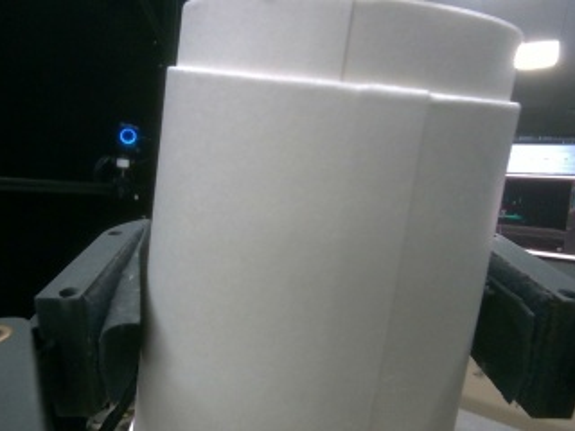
The photo places the cup wall near (318, 243) at a depth of six centimetres.
From where the picture was taken, the point at (548, 79) is about four hundred twenty-nine centimetres away.
The depth at the point at (115, 24) is one hundred thirty-three centimetres.
The point at (119, 237) has a depth from the camera of eight centimetres.
